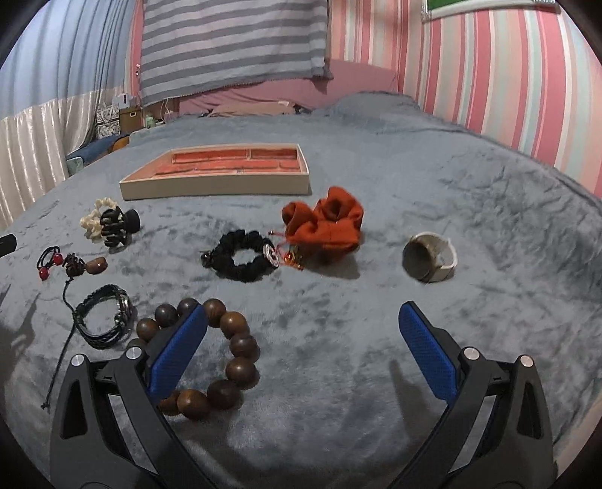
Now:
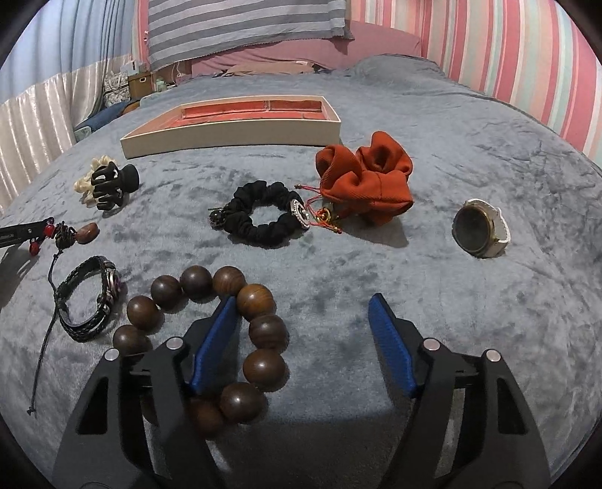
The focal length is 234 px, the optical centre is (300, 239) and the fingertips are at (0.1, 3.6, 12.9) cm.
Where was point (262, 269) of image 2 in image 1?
[242, 297]
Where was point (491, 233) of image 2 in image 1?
[433, 261]
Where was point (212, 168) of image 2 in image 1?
[201, 216]
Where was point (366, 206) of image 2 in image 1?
[320, 248]
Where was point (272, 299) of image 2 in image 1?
[246, 322]
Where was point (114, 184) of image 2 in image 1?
[120, 226]
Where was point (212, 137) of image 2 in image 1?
[200, 187]
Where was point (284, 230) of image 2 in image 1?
[258, 268]
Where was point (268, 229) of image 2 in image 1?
[246, 267]
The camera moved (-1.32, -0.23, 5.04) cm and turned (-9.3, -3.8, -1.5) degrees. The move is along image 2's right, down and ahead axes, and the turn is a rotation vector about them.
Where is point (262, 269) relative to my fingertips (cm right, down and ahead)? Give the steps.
In image 1: (242, 297)
Lens distortion: too large to triangulate
Depth by eye ~ 14.4 cm
Right of the camera = (x - centre x) * depth / focal length = (262 - 300) * 14.4 / 234 = -2.3 cm
Down from the camera = (y - centre y) * depth / focal length = (269 - 239) * 14.4 / 234 = 1.8 cm
Offset = (right, down, depth) - fingertips = (-2.3, 1.8, 14.4) - (0.1, 3.6, 12.9) = (-2.4, -1.8, 1.5) cm
If I closed now, would that point be between the fingertips? no
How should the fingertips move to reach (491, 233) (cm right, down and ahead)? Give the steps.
In image 1: (433, 261)
Lens distortion: too large to triangulate
Depth by eye ~ 14.5 cm
Right of the camera ~ 15.8 cm
Down from the camera ~ -0.5 cm
Offset = (right, down, depth) - fingertips = (15.8, -0.5, 14.5) - (0.1, 3.6, 12.9) = (15.7, -4.1, 1.6) cm
If I closed now, would that point be between the fingertips? no
